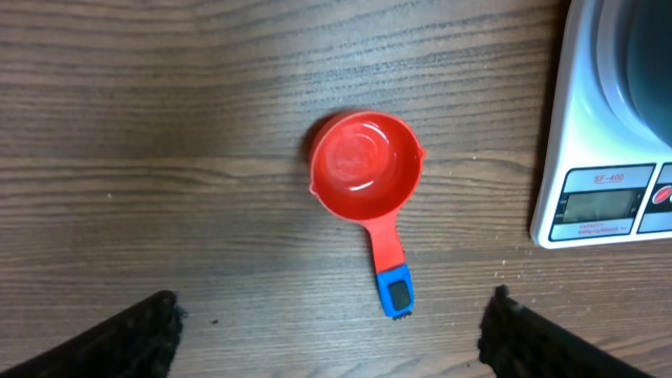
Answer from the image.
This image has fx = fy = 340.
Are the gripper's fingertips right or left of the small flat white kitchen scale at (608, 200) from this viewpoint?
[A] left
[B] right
[A]

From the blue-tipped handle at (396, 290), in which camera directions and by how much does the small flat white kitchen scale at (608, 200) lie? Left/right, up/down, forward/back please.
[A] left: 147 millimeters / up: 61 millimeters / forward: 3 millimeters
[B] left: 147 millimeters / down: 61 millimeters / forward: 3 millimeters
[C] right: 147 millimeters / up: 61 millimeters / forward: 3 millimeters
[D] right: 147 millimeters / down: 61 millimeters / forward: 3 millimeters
[C]

